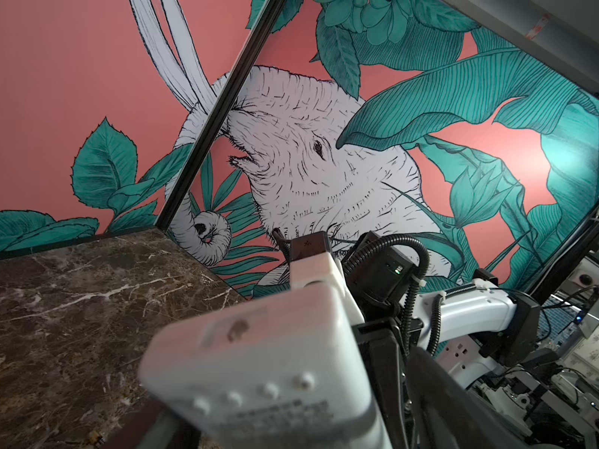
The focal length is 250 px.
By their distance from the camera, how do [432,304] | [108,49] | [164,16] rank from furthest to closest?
[164,16] > [108,49] > [432,304]

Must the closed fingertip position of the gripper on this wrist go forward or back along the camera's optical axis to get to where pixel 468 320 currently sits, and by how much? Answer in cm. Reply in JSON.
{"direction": "forward", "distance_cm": 25.2}

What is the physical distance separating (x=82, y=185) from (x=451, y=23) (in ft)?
3.14

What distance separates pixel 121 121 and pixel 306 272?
0.59m

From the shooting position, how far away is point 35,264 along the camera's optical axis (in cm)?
48.3

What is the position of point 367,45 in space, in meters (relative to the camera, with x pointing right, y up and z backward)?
(0.190, 0.466, -0.681)

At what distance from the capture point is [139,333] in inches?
19.34

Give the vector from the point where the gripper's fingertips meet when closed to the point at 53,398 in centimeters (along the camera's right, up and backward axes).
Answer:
(-32.6, -16.7, -25.6)

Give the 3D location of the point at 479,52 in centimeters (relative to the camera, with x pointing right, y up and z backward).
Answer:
(46.3, 41.3, -62.0)

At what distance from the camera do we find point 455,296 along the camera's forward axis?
1.199 feet

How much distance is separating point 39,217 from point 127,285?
8.01 inches

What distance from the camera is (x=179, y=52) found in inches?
22.61

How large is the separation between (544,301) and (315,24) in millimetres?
954

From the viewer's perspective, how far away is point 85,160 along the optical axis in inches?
21.06

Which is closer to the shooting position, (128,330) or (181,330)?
(181,330)

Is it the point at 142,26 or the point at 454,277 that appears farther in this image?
the point at 454,277

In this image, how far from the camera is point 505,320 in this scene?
36.0 centimetres

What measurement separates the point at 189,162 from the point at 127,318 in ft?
1.56

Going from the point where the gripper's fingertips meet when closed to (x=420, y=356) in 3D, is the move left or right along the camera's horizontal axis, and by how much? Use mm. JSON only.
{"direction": "right", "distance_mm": 39}

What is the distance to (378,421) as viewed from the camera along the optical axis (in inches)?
3.11

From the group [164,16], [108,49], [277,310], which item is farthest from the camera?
[164,16]

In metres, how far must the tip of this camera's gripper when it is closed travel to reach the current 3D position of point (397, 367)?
0.10

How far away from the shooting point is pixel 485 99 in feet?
2.08

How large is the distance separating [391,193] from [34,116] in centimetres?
76.2

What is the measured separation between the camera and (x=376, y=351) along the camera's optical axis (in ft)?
0.59

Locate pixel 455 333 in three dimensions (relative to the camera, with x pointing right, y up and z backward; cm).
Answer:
(21.7, -14.1, -34.6)

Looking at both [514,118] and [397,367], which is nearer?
[397,367]
